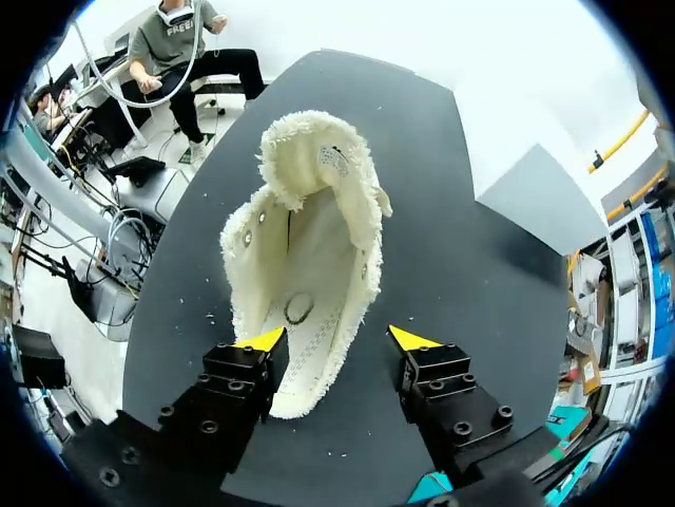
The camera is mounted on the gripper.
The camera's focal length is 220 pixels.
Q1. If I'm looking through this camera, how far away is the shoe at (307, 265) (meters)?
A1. Around 0.205 meters

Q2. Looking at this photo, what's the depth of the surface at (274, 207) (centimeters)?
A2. Around 15.0 centimeters

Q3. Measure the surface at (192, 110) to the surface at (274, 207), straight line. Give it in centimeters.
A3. Around 122.6 centimeters

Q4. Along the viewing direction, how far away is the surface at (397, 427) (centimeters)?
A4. Around 17.1 centimeters

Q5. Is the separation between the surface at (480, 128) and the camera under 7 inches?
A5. No

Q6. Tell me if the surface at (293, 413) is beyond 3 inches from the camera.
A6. Yes

